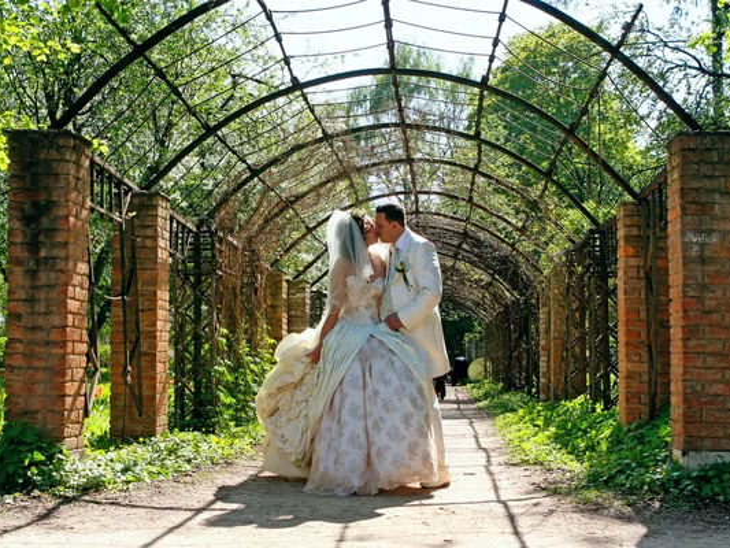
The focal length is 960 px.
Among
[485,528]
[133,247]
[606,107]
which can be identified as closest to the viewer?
[485,528]

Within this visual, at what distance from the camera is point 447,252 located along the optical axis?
22523 millimetres

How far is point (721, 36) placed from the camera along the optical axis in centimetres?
1610

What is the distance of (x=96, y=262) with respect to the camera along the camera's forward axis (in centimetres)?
2265

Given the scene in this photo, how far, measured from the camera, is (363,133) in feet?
44.3

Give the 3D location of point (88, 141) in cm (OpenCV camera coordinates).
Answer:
(-205, -98, 711)

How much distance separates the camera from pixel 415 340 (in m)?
7.51

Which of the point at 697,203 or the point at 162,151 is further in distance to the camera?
the point at 162,151

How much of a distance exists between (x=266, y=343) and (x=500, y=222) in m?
5.63

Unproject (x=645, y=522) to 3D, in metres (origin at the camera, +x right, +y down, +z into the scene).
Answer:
(1.65, 1.46, 5.64)

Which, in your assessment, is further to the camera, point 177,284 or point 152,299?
point 177,284

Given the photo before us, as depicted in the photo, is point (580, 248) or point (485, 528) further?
point (580, 248)

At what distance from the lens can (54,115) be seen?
20.4 meters

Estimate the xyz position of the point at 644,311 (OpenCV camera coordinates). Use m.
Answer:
(2.89, 0.39, 9.96)

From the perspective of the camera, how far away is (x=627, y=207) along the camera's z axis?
10.0m

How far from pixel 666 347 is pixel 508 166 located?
263 inches

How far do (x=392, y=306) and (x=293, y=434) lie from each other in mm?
1269

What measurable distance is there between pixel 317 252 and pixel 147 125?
14.1ft

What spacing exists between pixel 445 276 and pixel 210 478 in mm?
20239

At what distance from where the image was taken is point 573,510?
20.0 ft

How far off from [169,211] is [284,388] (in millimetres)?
2983

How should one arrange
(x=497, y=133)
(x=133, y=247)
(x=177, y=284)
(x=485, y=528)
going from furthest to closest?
(x=497, y=133), (x=177, y=284), (x=133, y=247), (x=485, y=528)

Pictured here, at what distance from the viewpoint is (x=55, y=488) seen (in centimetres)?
638
